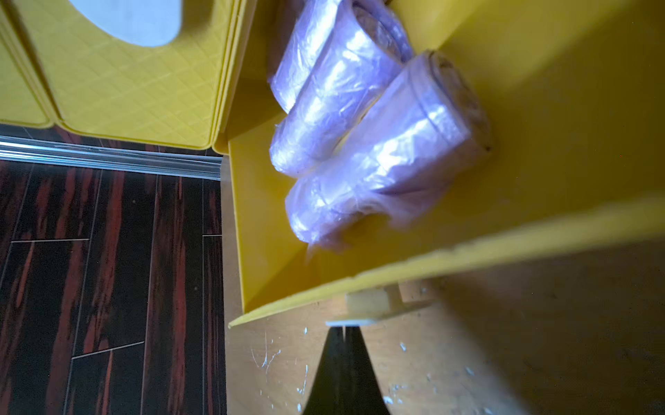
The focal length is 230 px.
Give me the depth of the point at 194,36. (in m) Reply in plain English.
Looking through the camera, the point at 194,36 is about 0.102 metres away.

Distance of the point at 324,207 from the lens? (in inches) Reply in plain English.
In this image, the depth of the point at 324,207 is roughly 4.3 inches.

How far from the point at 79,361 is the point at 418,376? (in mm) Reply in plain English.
Going straight from the point at 418,376 to the point at 79,361 covers 674 millimetres.

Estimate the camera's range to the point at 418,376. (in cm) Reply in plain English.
The depth of the point at 418,376 is 11.0 centimetres.

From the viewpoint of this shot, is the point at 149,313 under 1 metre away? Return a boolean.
True

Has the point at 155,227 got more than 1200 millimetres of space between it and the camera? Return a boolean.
False

